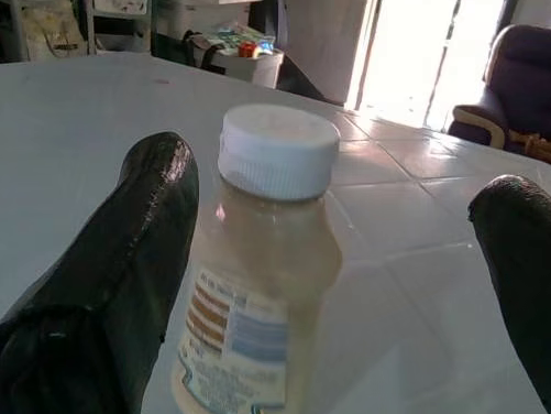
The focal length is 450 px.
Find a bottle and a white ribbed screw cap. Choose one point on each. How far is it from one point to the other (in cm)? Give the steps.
Bottle: at (263, 269), depth ≈ 14.9 cm
White ribbed screw cap: at (278, 153), depth ≈ 13.8 cm
Difference across the image ≈ 3.9 cm
Depth difference = 14.9 - 13.8 = 1.1 cm
Distance = √(difference across the image² + depth difference²) = √(3.9² + 1.1²) = 4.1 cm
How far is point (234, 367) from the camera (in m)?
0.161
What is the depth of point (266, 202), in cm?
14.5
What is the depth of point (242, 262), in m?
0.149
